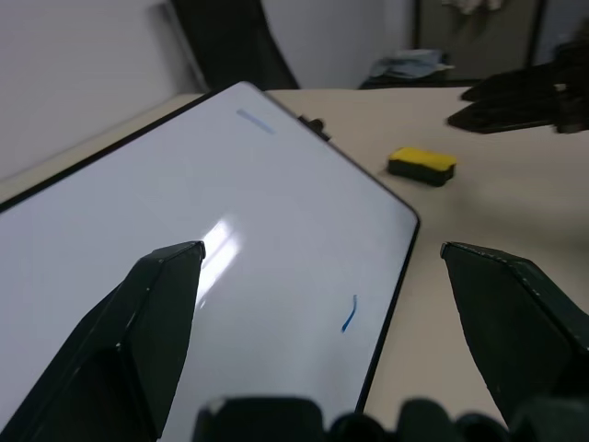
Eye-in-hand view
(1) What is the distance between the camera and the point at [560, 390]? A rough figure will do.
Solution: 61 mm
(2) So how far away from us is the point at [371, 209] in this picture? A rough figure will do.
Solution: 285 mm
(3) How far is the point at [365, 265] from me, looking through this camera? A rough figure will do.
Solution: 243 mm
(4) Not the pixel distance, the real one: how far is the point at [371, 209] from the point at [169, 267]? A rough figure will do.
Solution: 227 mm
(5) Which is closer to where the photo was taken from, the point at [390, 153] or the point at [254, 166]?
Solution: The point at [254, 166]
